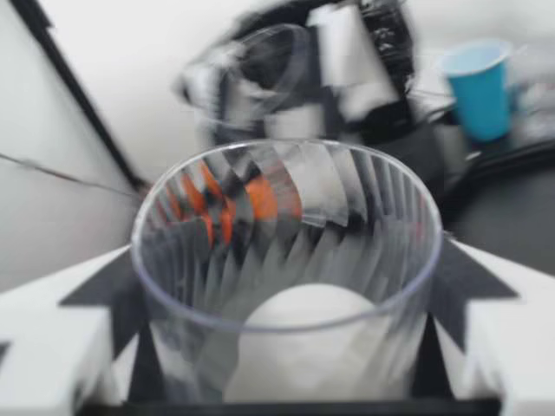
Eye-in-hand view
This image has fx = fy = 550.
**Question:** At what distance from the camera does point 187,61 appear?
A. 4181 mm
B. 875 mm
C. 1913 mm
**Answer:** B

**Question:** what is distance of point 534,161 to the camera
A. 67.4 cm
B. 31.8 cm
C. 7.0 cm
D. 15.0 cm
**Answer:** A

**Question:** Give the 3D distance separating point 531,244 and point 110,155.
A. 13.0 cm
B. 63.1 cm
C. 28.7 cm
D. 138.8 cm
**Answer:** B

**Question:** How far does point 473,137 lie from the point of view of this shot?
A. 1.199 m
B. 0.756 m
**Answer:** B

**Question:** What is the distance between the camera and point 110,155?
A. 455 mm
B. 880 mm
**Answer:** B

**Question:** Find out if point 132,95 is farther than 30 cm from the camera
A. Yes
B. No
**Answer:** A

